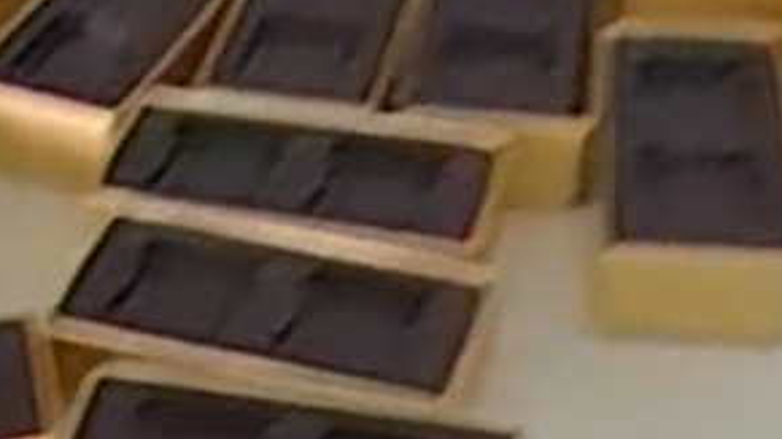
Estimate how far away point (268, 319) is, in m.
0.576
